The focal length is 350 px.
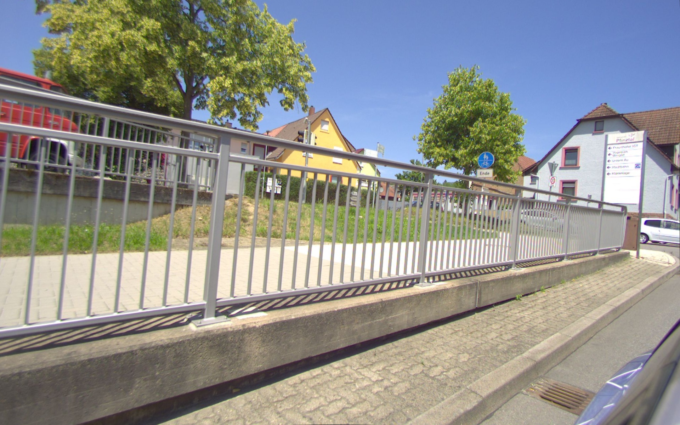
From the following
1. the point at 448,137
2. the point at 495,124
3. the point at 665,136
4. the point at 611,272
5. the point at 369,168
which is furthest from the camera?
the point at 369,168

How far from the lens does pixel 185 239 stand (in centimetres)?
681

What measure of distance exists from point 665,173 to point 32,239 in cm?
3578

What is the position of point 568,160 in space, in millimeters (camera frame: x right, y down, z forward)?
(20566, -4012, 30976)

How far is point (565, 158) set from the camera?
102 feet

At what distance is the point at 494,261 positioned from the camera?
6.12 m

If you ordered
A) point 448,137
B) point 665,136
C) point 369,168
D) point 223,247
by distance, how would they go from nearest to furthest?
point 223,247
point 448,137
point 665,136
point 369,168

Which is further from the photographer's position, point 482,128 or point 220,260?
point 482,128

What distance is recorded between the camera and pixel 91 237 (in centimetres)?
524

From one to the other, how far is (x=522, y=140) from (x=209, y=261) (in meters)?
16.7

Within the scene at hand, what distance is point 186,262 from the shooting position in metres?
4.65

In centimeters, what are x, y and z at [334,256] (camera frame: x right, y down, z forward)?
(-2, 78, 590)

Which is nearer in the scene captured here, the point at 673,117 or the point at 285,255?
the point at 285,255

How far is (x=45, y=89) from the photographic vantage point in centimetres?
176

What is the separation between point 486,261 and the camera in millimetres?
6075

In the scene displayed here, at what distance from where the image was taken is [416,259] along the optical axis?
19.2 ft

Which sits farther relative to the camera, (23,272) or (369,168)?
(369,168)

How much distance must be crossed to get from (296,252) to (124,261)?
2.62 metres

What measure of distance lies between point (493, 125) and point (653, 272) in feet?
31.9

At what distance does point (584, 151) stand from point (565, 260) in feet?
95.4

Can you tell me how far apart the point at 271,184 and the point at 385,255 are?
20247 millimetres

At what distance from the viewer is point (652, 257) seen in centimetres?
1059

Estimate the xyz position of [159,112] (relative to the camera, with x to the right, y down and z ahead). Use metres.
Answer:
(-1.05, -0.55, 2.11)
